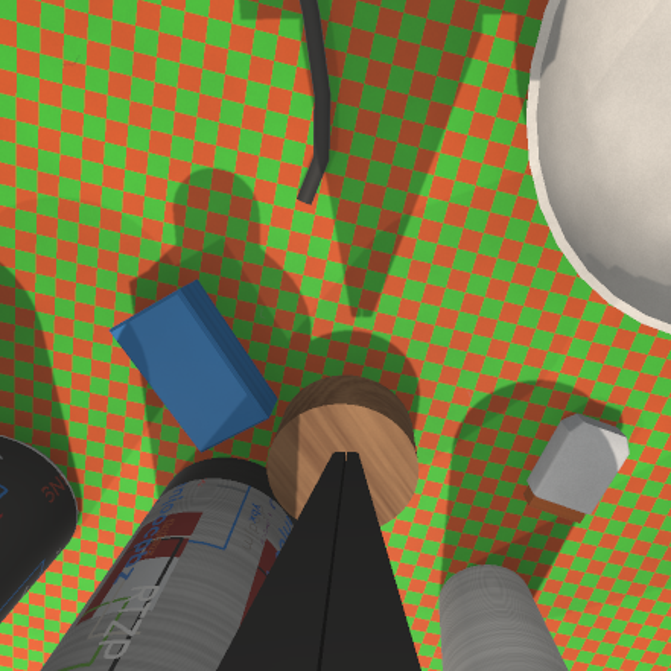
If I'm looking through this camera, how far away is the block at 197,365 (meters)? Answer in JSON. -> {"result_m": 0.165}
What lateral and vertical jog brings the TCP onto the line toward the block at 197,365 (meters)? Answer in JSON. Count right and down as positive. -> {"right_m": -0.059, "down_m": -0.021}
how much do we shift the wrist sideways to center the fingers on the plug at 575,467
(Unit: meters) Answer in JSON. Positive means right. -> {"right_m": 0.095}
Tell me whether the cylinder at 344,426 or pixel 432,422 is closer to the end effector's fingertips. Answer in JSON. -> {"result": "cylinder at 344,426"}
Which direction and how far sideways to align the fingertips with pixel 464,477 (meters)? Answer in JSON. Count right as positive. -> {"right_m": 0.051}
